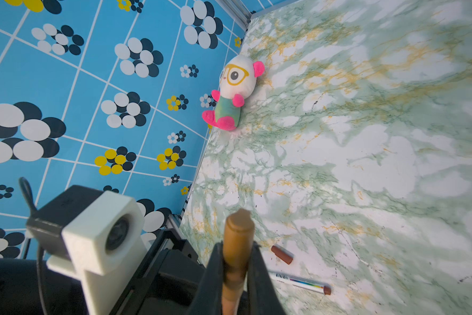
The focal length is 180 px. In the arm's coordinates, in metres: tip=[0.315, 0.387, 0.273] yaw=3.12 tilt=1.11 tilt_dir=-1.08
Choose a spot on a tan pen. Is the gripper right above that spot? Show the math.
Tan pen: at (240, 226)
Where the gripper would land: (352, 241)
Error right in the image ≈ 0.026 m, after correcting for the viewing angle (in raw pixels, the point is left of the landing spot)
Error up in the image ≈ 0.011 m
Image right, in the arm's axes = (cos(yaw), sin(yaw)) = (cos(3.12), sin(3.12)) = (-1.000, 0.022)
Image up, in the arm's axes = (-sin(yaw), cos(yaw)) = (-0.022, -1.000)
Move = error right × image right + error up × image up = 0.026 × (-1.000, 0.022) + 0.011 × (-0.022, -1.000) = (-0.026, -0.010) m
New position = tip + move = (0.315, 0.387) + (-0.026, -0.010) = (0.289, 0.377) m
Length of the move = √((-0.026)² + (-0.010)²) = 0.028 m
Lined up (within 0.02 m)? 0.028 ≥ 0.02, so no
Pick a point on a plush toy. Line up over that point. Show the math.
Plush toy: at (240, 74)
Where the gripper would land: (352, 241)
Error right in the image ≈ -0.143 m
Error up in the image ≈ 0.353 m
Image right, in the arm's axes = (cos(yaw), sin(yaw)) = (cos(3.12), sin(3.12)) = (-1.000, 0.022)
Image up, in the arm's axes = (-sin(yaw), cos(yaw)) = (-0.022, -1.000)
Move = error right × image right + error up × image up = -0.143 × (-1.000, 0.022) + 0.353 × (-0.022, -1.000) = (0.135, -0.356) m
New position = tip + move = (0.315, 0.387) + (0.135, -0.356) = (0.450, 0.031) m
Length of the move = √(0.135² + (-0.356)²) = 0.381 m
Lined up to begin with (within 0.02 m)? 0.381 ≥ 0.02, so no
